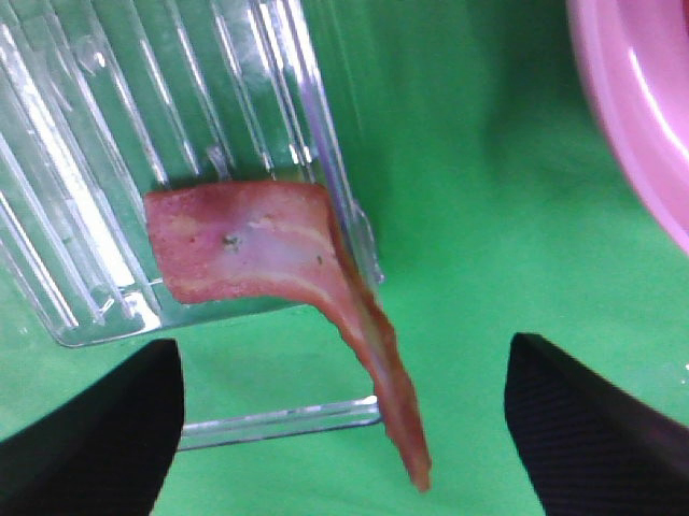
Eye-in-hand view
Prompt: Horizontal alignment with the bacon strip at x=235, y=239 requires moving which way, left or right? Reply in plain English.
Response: To center on the bacon strip at x=235, y=239, the arm must translate left.

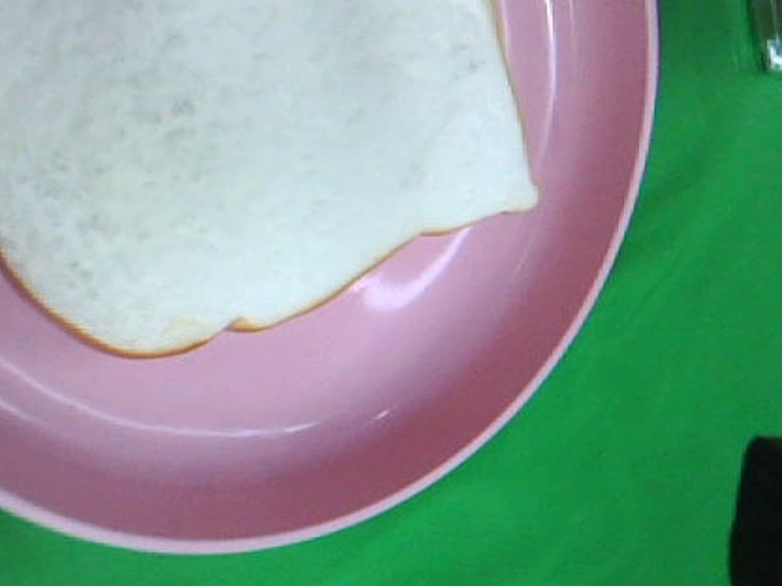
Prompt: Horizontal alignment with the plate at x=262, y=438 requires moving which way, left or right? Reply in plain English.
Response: To center on the plate at x=262, y=438, the arm must translate left.

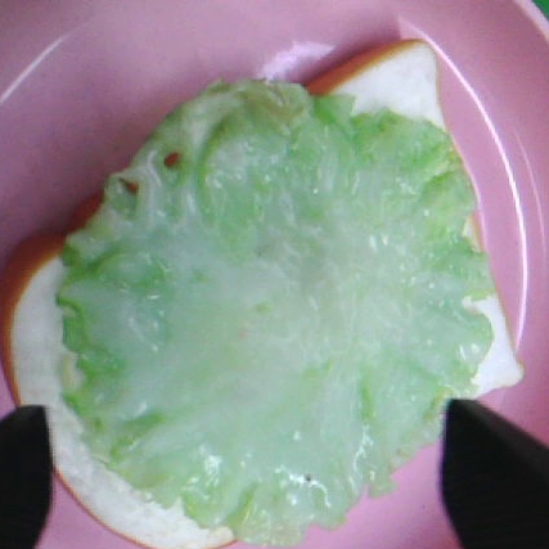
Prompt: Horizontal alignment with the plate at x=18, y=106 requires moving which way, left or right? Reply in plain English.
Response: To center on the plate at x=18, y=106, the arm must translate left.

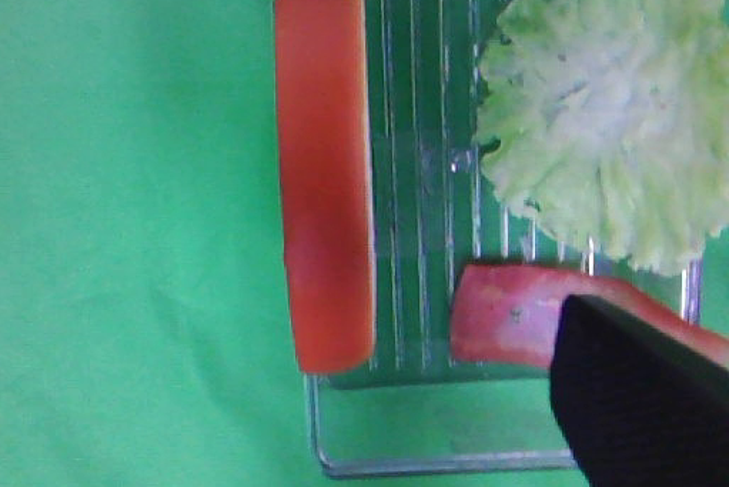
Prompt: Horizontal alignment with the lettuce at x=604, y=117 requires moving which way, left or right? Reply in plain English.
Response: To center on the lettuce at x=604, y=117, the arm must translate right.

